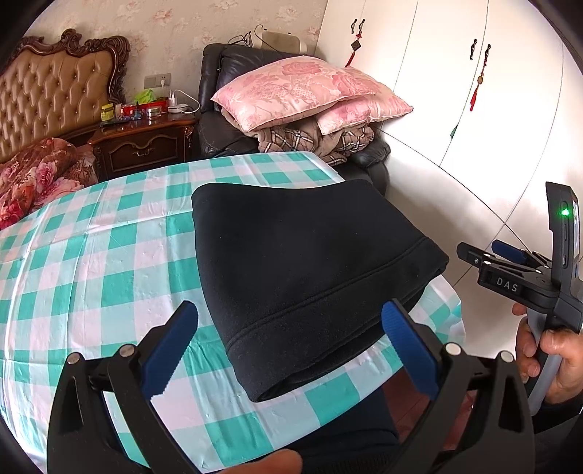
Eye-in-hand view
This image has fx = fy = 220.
Prompt: Find the depth of the surface at (254, 236).
Response: 0.286 metres

Prompt: From where this photo was taken, how far away is the surface at (259, 89)?
Response: 0.708 metres

Prompt: In this picture, how far from the camera is the surface at (195, 417)?
Response: 0.173 metres

Prompt: Is the surface at (257, 49) nearer to the camera than the surface at (199, 317), or the other way round?
Response: the surface at (199, 317)

Prompt: Pick the nearer of the surface at (249, 237) and the surface at (168, 330).
Response: the surface at (168, 330)

Prompt: The surface at (249, 237) is how far from the surface at (199, 317)?
Response: 0.122 metres

